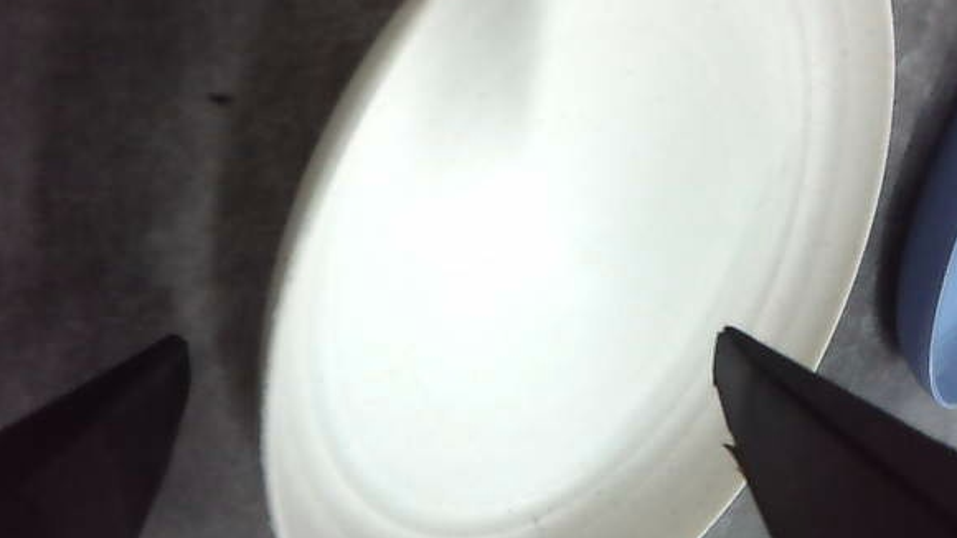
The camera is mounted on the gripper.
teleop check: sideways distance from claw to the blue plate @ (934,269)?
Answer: Roughly 8 in to the right.
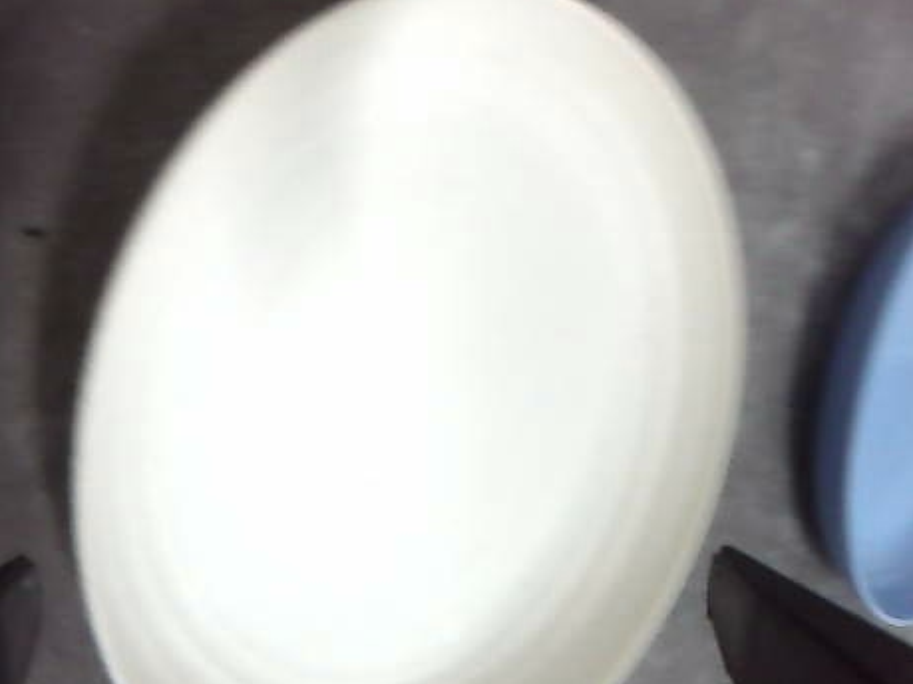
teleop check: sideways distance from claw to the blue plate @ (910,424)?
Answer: Roughly 9 in to the right.
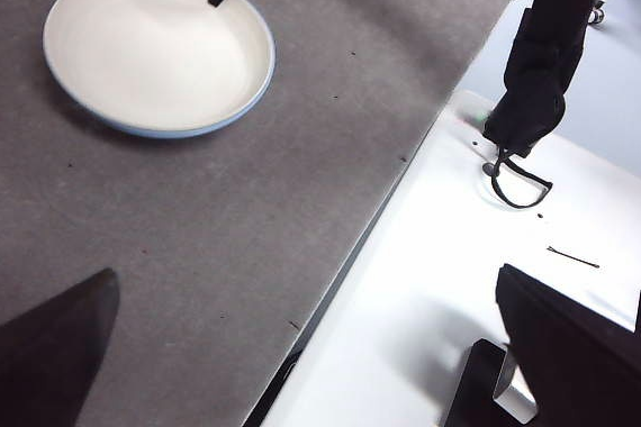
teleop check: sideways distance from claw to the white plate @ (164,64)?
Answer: Roughly 6 in to the left.
